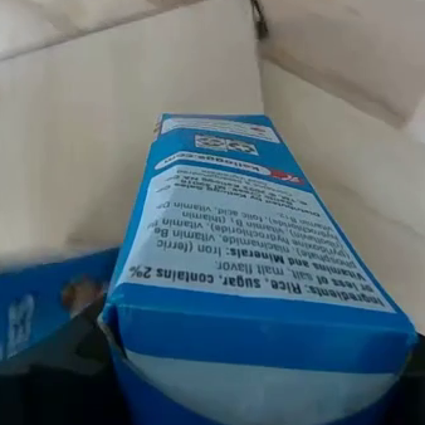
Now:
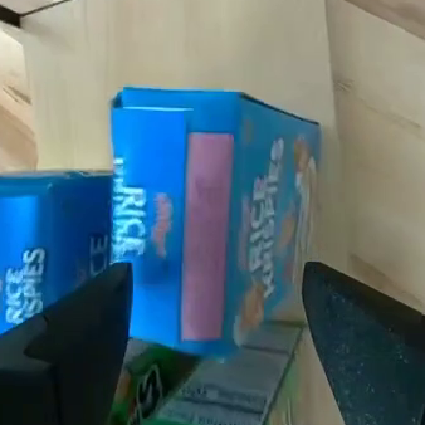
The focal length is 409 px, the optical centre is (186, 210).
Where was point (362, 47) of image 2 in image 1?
[300, 115]
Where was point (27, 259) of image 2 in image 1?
out of view
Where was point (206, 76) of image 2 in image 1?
[137, 143]
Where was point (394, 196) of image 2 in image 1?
hidden
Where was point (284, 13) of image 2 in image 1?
[217, 81]
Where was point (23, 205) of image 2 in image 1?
out of view
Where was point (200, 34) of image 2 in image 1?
[131, 100]
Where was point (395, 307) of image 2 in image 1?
on the gripper
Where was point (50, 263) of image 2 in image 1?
out of view
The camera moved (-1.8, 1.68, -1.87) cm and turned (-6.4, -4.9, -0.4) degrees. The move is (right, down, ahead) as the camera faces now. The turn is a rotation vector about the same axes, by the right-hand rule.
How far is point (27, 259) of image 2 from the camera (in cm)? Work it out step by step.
In image 1: out of view, so can't triangulate
Depth by eye ≈ 13.0 cm
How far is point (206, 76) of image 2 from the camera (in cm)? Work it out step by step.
In image 1: (137, 143)
Lens distortion: small
Corrected for the turn = (137, 143) rotated by (6.4, 4.9, 0.4) degrees = (172, 95)
Shift in x = 172 − 206 = -34 px
Pixels from centre = 172 − 186 = -14 px
Depth = (focal length × move right − pixels from centre × move ahead) ÷ shift = (409 × (-1.8) − (-14) × (-1.87)) ÷ (-34) = (-736.2 − 26.18) ÷ (-34) = -762.38 ÷ (-34) = 22.4 cm
